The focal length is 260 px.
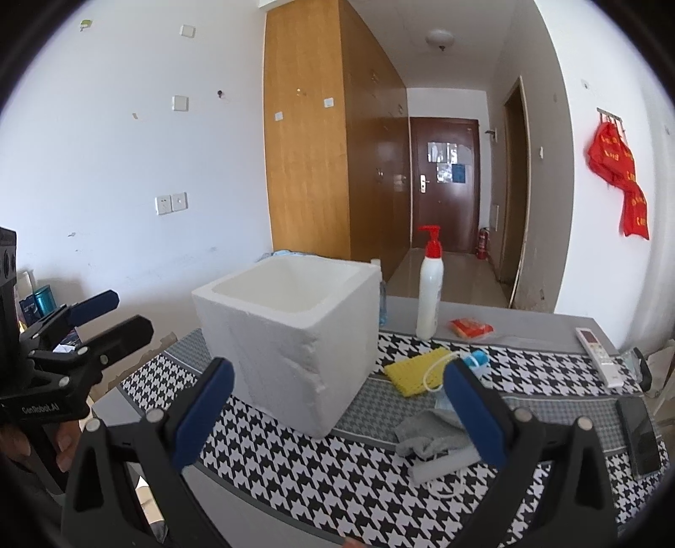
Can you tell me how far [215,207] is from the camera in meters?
1.26

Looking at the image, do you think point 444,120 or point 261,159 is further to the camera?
point 444,120

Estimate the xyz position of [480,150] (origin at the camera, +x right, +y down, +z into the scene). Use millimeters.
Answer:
(2032, -1946, 2901)

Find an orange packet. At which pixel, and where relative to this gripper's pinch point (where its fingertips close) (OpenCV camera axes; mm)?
(471, 328), offset (241, 38, 294)

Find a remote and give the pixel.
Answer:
(598, 356)

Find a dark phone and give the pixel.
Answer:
(641,439)

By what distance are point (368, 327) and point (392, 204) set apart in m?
2.40

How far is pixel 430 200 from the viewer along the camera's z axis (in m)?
3.51

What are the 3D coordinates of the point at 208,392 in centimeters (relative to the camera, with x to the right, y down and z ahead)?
(-4.9, 4.0, 8.3)

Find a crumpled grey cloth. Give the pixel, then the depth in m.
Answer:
(434,439), 0.242 m

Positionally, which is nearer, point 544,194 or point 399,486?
point 399,486

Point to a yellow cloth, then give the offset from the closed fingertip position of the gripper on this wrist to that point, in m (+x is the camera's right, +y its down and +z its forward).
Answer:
(416, 371), offset (0.112, 0.087, 0.222)

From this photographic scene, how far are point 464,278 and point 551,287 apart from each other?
1592 mm

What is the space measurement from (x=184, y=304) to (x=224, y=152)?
0.87 meters

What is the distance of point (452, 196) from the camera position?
3.35 m

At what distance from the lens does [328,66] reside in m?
1.14

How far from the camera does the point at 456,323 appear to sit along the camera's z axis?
45.5 centimetres

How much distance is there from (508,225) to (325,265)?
2682 millimetres

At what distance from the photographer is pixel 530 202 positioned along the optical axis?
59.21 inches

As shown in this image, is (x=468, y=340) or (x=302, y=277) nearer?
(x=302, y=277)

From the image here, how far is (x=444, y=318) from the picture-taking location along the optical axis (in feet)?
1.66

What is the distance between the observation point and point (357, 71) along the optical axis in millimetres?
1305
